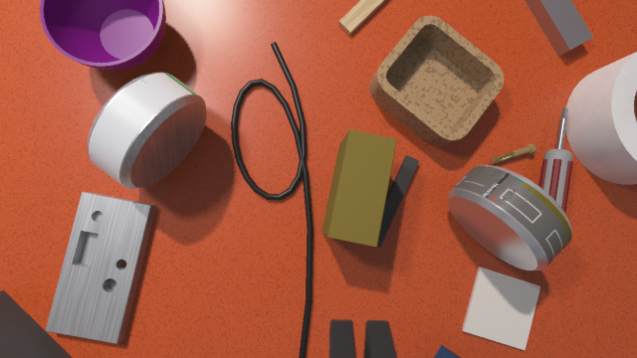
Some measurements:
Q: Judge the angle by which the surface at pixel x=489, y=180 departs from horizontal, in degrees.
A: 58
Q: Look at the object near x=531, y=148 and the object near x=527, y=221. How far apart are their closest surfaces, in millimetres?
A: 26
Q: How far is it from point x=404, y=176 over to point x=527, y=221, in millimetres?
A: 103
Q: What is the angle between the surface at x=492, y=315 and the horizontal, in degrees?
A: 0
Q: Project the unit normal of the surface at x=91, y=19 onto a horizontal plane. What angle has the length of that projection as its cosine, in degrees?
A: 39
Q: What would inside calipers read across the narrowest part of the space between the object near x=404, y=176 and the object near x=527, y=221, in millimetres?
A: 33
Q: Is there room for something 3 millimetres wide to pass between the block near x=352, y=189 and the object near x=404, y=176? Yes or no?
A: Yes
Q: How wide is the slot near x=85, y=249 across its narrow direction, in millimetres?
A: 14
